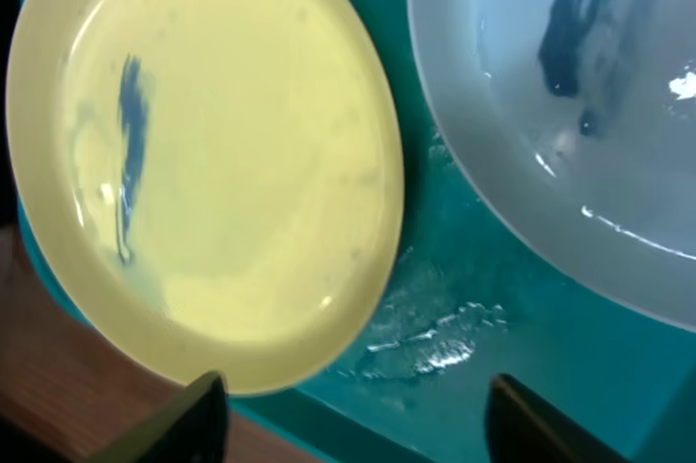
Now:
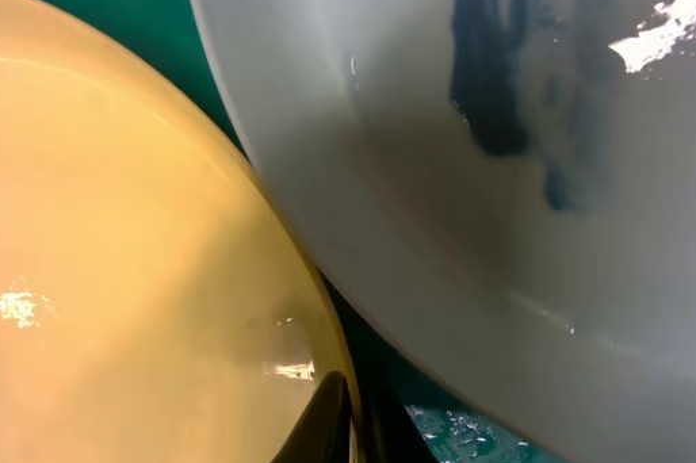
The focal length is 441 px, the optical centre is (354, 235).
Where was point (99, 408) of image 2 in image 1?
[283, 212]
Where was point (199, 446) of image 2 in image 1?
[348, 249]
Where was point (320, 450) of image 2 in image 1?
on the gripper
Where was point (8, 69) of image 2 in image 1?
out of view
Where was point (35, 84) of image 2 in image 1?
out of view
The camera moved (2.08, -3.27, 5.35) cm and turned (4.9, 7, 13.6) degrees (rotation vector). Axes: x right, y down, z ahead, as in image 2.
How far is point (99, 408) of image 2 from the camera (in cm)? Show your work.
In image 1: (283, 212)
Lens distortion: small
Corrected for the turn = (283, 212) rotated by (-4.9, -7, -13.6) degrees = (228, 274)
Parallax in y = 274 - 408 = -134 px
Pixels from centre = 274 - 235 = 39 px
Depth = (focal length * move down - pixels from centre * move ahead) / parallax = (441 * (-3.27) - 39 * 5.35) / (-134) = (-1442.07 - 208.65) / (-134) = -1650.72 / (-134) = 12.3 cm
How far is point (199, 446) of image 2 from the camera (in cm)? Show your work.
In image 1: (348, 249)
Lens distortion: small
Corrected for the turn = (348, 249) rotated by (-4.9, -7, -13.6) degrees = (302, 294)
Parallax in y = 294 - 446 = -152 px
Pixels from centre = 294 - 235 = 59 px
Depth = (focal length * move down - pixels from centre * move ahead) / parallax = (441 * (-3.27) - 59 * 5.35) / (-152) = (-1442.07 - 315.65) / (-152) = -1757.72 / (-152) = 11.6 cm
